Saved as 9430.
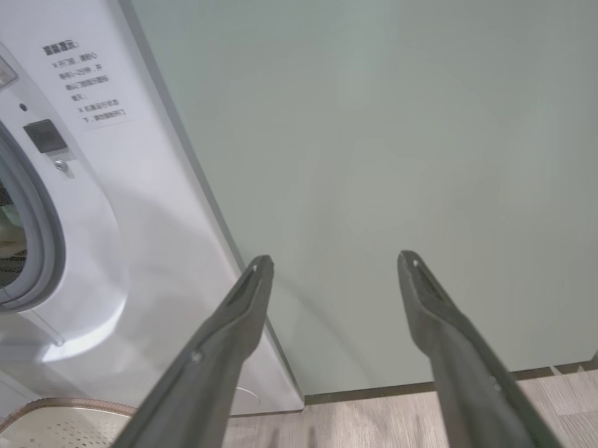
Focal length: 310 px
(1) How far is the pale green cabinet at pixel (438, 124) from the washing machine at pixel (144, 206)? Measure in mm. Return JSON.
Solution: {"answer_mm": 227}
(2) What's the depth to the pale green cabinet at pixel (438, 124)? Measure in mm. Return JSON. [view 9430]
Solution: {"answer_mm": 198}
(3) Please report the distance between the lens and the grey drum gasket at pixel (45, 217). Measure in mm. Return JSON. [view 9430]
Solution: {"answer_mm": 288}
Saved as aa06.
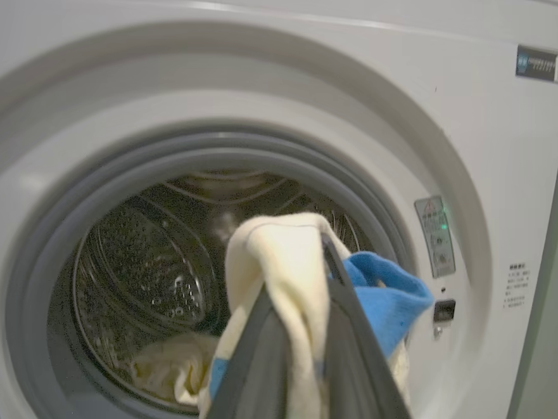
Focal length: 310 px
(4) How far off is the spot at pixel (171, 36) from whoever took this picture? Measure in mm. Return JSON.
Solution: {"answer_mm": 196}
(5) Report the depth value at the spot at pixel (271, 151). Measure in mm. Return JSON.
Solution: {"answer_mm": 229}
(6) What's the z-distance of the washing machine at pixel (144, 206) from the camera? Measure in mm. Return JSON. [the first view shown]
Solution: {"answer_mm": 251}
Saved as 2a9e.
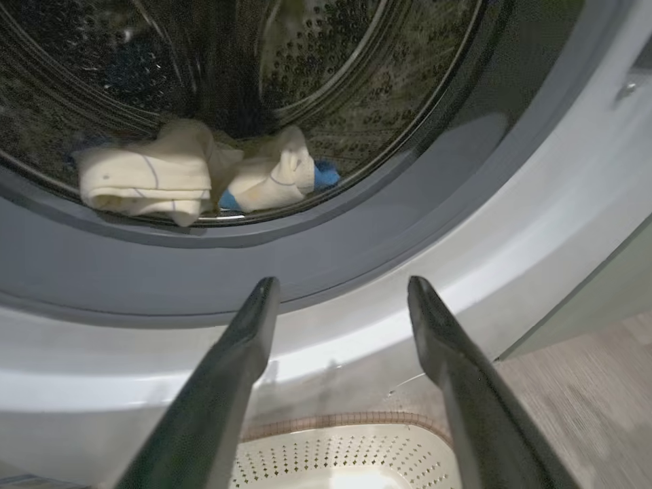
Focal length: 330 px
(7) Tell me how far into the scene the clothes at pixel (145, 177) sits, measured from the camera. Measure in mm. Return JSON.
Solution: {"answer_mm": 215}
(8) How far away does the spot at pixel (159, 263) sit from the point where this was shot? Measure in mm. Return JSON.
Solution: {"answer_mm": 224}
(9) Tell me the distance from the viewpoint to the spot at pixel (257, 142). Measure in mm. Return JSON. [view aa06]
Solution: {"answer_mm": 225}
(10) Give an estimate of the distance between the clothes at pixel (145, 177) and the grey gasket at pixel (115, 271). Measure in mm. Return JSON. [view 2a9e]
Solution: {"answer_mm": 61}
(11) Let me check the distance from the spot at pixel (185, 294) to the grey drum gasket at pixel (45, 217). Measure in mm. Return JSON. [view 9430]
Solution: {"answer_mm": 137}
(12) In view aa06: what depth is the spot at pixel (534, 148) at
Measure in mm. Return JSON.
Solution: {"answer_mm": 246}
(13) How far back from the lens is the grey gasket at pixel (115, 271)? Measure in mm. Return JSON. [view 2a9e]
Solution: {"answer_mm": 208}
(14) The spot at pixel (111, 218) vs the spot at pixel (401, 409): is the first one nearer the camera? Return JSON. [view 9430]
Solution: {"answer": true}
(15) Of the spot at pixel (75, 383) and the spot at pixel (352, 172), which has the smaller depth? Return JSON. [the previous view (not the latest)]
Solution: {"answer": "spot at pixel (352, 172)"}
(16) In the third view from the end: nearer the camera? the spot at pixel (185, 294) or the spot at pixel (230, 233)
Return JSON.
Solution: {"answer": "spot at pixel (230, 233)"}
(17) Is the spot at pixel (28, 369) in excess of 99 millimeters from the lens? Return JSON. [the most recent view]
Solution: {"answer": true}
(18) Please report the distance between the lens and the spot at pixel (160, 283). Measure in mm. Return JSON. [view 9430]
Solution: {"answer_mm": 304}
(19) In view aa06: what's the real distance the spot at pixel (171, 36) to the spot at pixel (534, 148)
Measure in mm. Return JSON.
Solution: {"answer_mm": 300}
